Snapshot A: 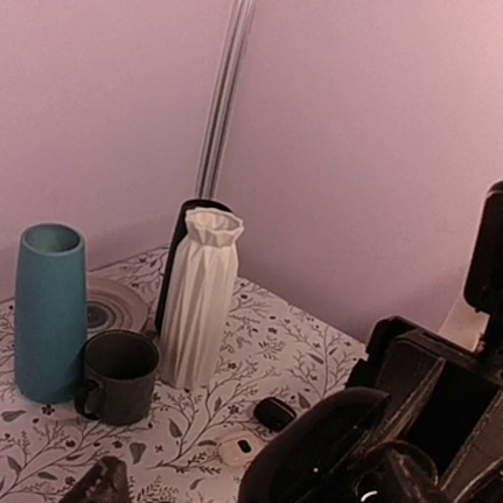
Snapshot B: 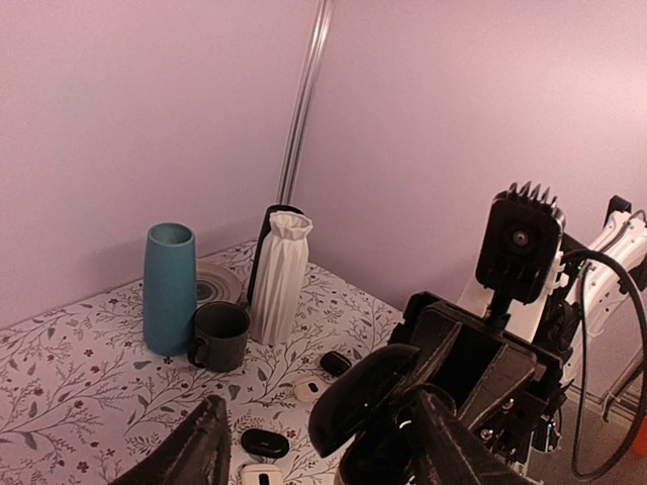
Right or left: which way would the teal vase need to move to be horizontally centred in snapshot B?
right
